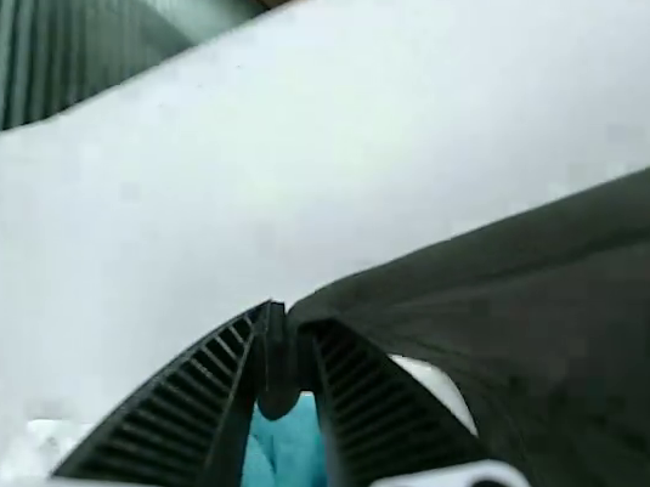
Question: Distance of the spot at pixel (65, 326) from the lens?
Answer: 40.3 cm

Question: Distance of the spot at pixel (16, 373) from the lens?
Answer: 41.2 cm

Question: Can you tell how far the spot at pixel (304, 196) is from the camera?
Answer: 34.3 cm

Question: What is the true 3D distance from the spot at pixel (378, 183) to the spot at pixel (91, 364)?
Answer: 23.6 cm

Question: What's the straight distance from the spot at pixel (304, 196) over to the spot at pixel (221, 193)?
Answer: 6.4 cm

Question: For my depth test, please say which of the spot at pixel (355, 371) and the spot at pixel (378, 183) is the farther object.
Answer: the spot at pixel (378, 183)

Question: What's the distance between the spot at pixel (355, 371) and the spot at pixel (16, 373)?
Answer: 39.6 cm

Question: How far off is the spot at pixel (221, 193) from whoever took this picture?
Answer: 37.1 cm

